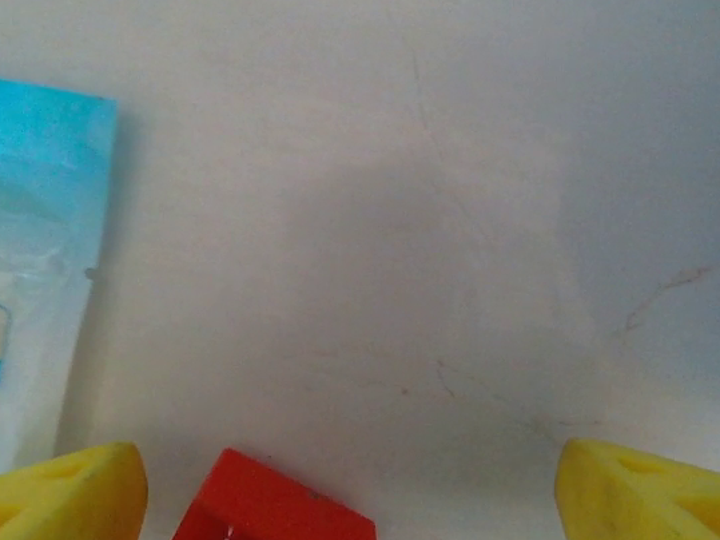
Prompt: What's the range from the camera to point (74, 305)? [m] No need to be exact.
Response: About 0.10 m

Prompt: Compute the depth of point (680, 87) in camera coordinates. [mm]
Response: About 94 mm

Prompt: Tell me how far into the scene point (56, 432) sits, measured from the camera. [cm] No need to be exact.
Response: About 10 cm

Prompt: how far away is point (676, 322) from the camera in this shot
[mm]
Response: About 97 mm

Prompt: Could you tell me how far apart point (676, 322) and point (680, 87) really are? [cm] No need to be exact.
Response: About 4 cm

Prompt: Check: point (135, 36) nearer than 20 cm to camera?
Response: Yes

